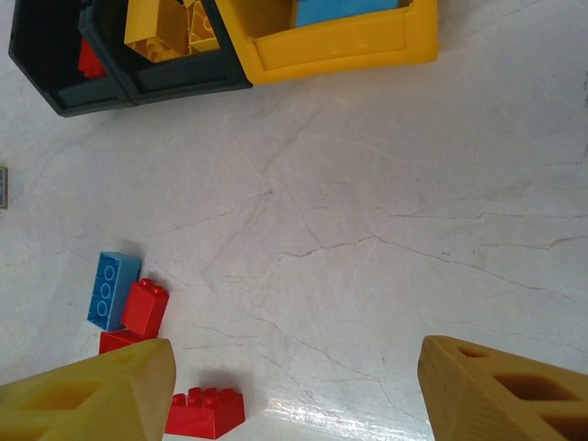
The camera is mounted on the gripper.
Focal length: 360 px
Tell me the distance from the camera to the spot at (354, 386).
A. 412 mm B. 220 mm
B.
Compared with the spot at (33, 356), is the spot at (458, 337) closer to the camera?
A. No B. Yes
B.
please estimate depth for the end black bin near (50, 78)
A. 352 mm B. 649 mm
A.
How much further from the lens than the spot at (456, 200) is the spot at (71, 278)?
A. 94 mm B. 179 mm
B.
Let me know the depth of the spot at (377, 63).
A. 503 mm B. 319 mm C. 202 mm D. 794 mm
C.
